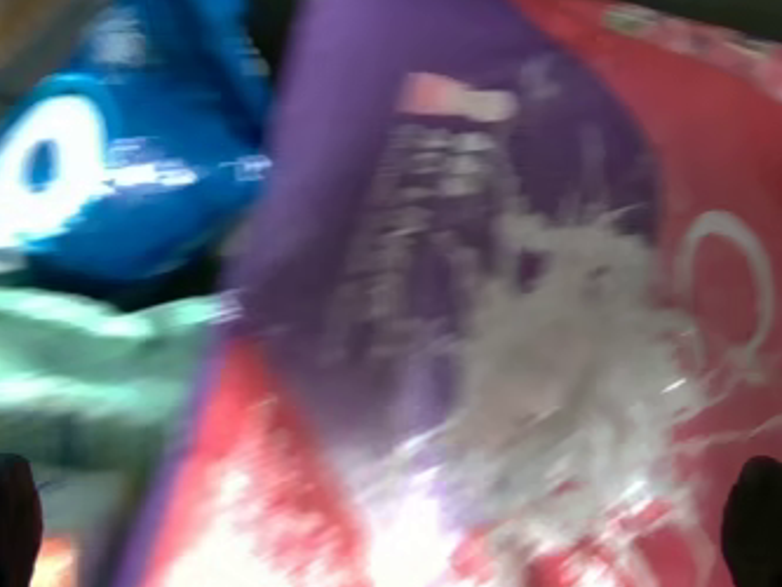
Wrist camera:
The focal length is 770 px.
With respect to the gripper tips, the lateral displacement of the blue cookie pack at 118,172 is 5.0 cm left.
